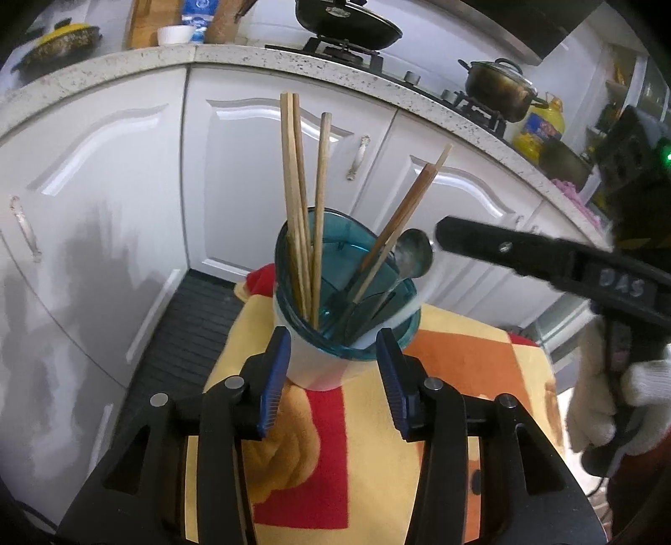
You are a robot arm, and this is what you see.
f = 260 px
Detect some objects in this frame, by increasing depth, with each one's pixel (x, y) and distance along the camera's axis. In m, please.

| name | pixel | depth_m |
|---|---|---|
| wooden chopstick | [289, 159] | 0.161 |
| wooden chopstick | [306, 249] | 0.193 |
| wooden chopstick | [417, 191] | 0.195 |
| metal spoon | [412, 252] | 0.207 |
| black gas stove | [344, 52] | 0.514 |

